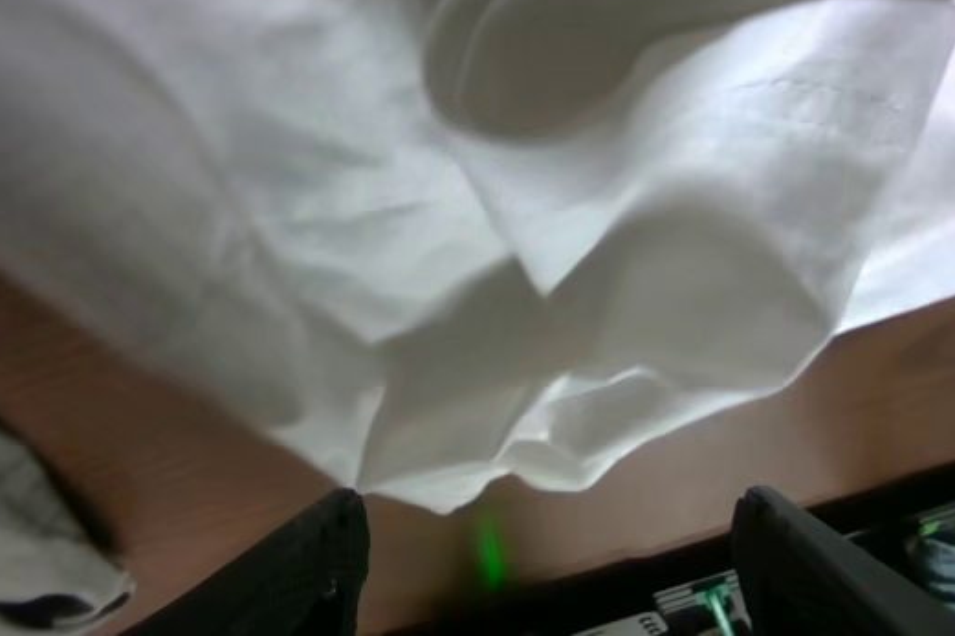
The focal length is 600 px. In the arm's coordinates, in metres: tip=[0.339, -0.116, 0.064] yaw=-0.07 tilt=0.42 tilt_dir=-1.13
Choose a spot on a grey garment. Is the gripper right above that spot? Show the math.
Grey garment: pixel (44, 587)
Spot straight below the gripper: (485, 225)
Offset right in the picture ~ -0.150 m
Offset up in the picture ~ -0.106 m
Picture right, in the arm's axes = (cos(yaw), sin(yaw)) = (cos(-0.07), sin(-0.07)) = (0.998, -0.070)
Picture up, in the arm's axes = (-sin(yaw), cos(yaw)) = (0.070, 0.998)
Move = offset right * picture right + offset up * picture up = -0.150 * (0.998, -0.070) + (-0.106) * (0.070, 0.998) = (-0.157, -0.095) m
Goal = tip + move = (0.339, -0.116) + (-0.157, -0.095) = (0.182, -0.211) m
Length of the move = sqrt((-0.157)**2 + (-0.095)**2) = 0.184 m
Lined up (within 0.02 m)? 0.184 >= 0.02, so no
